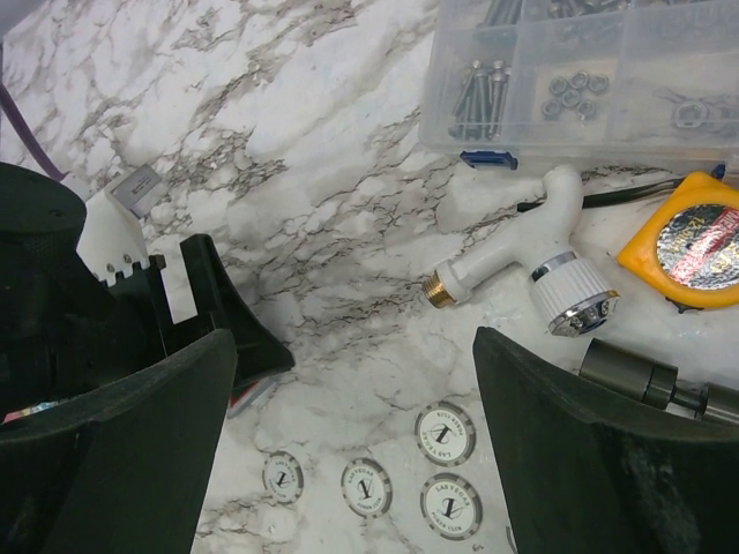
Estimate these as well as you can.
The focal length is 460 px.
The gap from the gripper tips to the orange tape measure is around 17 centimeters.
